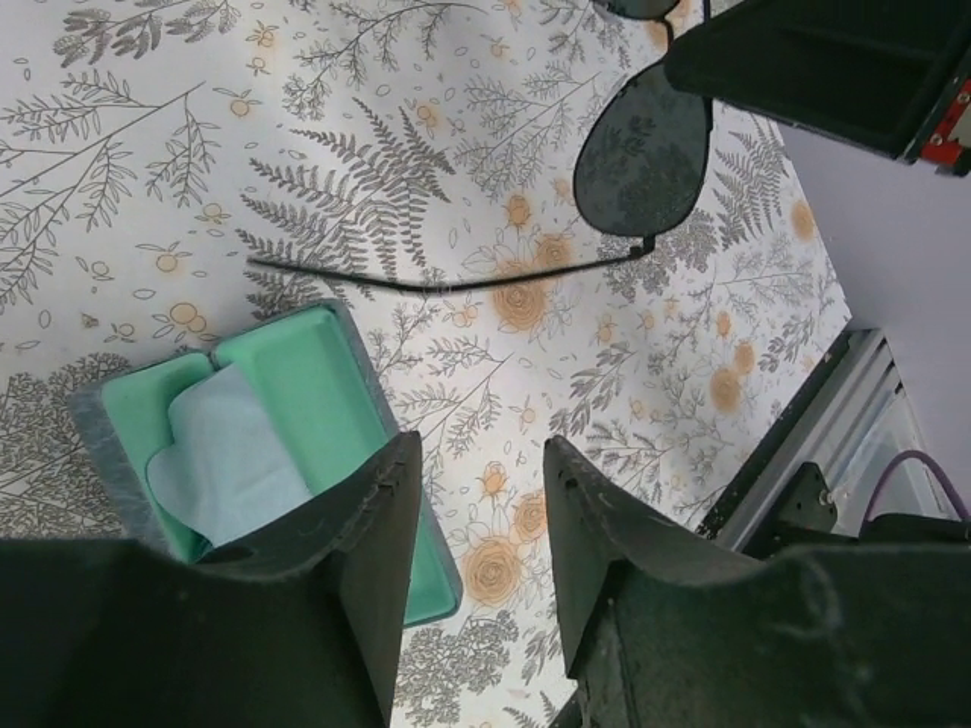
**Question:** How far away from the viewer does the cloth @ (228, 478) sit (cm)?
**Answer:** The camera is 26.0 centimetres from the cloth @ (228, 478).

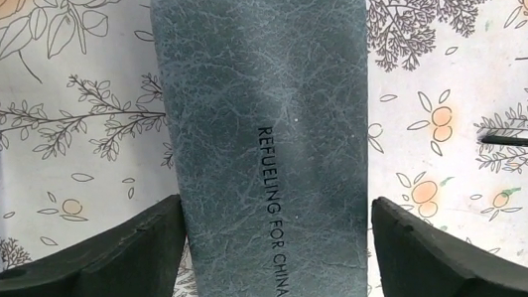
**Question:** How far away from the viewer does the floral table cover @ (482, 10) sit (cm)?
**Answer:** The camera is 15.9 centimetres from the floral table cover.

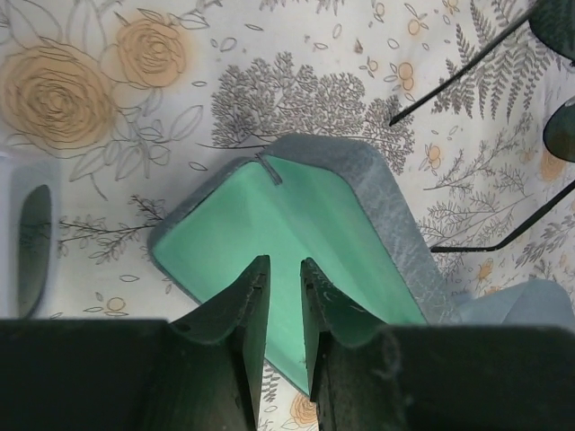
**Question:** How far away from the viewer does the floral table cover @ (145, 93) sit (cm)?
**Answer:** The camera is 14.8 centimetres from the floral table cover.

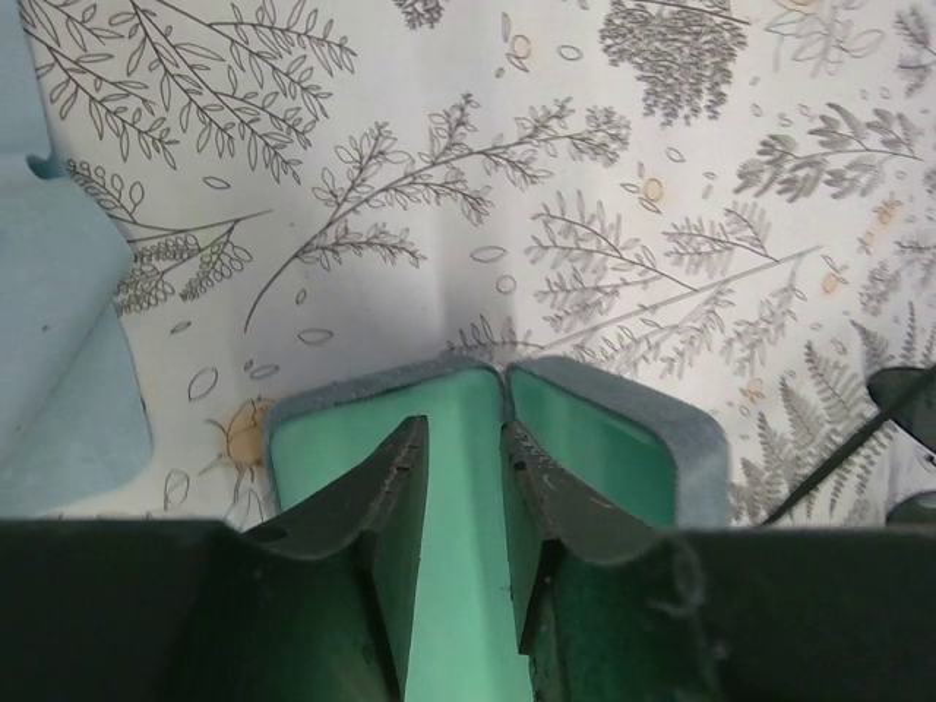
**Question:** How far away from the viewer does the light blue cloth @ (73, 417) sit (cm)?
**Answer:** The camera is 13.4 centimetres from the light blue cloth @ (73, 417).

